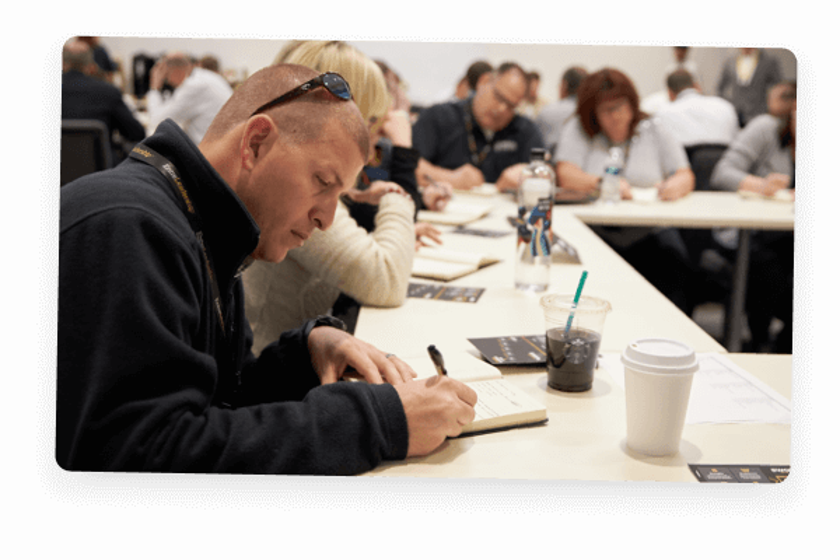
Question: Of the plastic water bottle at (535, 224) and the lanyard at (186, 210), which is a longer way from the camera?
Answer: The plastic water bottle sits farther back.

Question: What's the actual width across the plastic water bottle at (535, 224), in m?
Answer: I'd put it at 0.06 m.

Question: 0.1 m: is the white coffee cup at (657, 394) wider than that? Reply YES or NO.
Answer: NO

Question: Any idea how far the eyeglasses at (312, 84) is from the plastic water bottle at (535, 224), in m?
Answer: 0.76 m or so.

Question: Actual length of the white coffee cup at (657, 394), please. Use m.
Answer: About 0.14 m.

